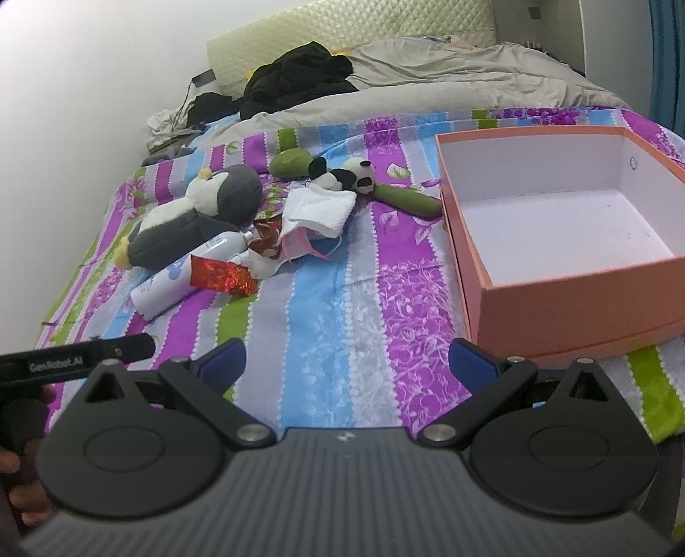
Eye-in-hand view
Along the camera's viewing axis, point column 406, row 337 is 12 inches out.
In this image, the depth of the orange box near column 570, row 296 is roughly 7 inches.
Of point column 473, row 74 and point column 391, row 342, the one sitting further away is point column 473, row 74.
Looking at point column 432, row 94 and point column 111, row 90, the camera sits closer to point column 432, row 94.
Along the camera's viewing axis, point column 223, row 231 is 21 inches out.
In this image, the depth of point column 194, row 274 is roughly 16 inches.
